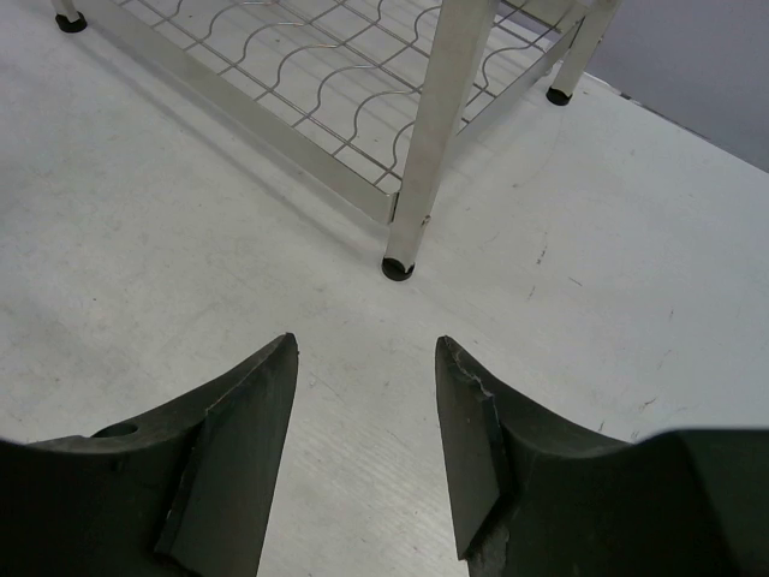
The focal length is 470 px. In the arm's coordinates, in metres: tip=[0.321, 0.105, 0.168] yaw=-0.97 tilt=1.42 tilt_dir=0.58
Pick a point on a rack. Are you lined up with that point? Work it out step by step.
Rack: pixel (367, 90)
Where the gripper would land if lowered straight down: (343, 452)
Offset right in the picture ≈ 0.006 m
Offset up in the picture ≈ 0.316 m
Picture right, in the arm's axes = (cos(yaw), sin(yaw)) = (cos(-0.97), sin(-0.97)) = (0.565, -0.825)
Picture up, in the arm's axes = (-sin(yaw), cos(yaw)) = (0.825, 0.565)
Move = offset right × picture right + offset up × picture up = 0.006 × (0.565, -0.825) + 0.316 × (0.825, 0.565) = (0.264, 0.174) m
Target = tip + move = (0.321, 0.105) + (0.264, 0.174) = (0.585, 0.279) m
Distance to move = √(0.264² + 0.174²) = 0.316 m
Lined up (within 0.02 m)? 0.316 ≥ 0.02, so no
